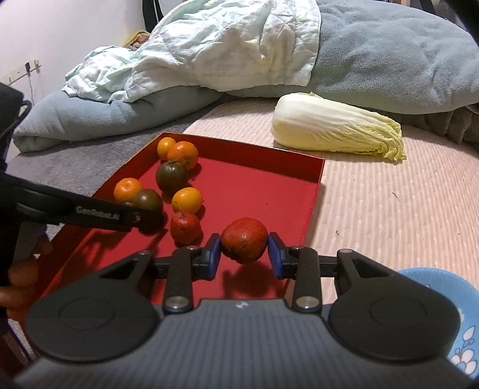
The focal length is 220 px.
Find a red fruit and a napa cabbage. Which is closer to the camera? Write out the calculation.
Red fruit: at (244, 239), depth ≈ 13.0 cm
Napa cabbage: at (335, 127), depth ≈ 26.8 cm
Comparison: 13.0 < 26.8
Answer: red fruit
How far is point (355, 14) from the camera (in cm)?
30.3
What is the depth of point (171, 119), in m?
0.42
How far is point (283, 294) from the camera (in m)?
0.16
